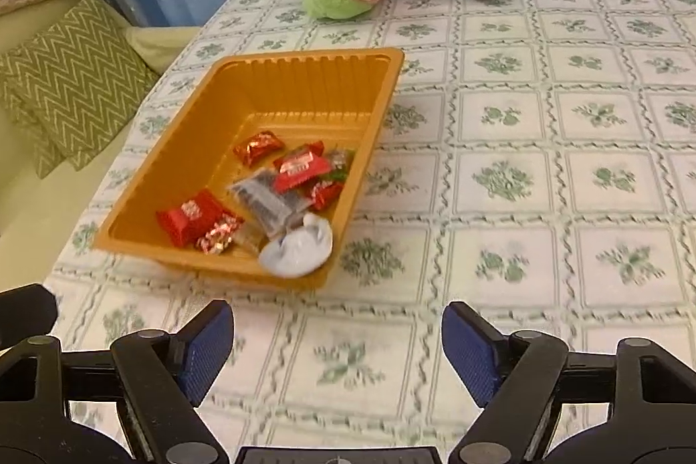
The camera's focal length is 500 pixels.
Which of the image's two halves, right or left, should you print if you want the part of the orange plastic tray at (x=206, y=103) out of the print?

right

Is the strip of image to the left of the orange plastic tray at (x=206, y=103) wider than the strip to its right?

no

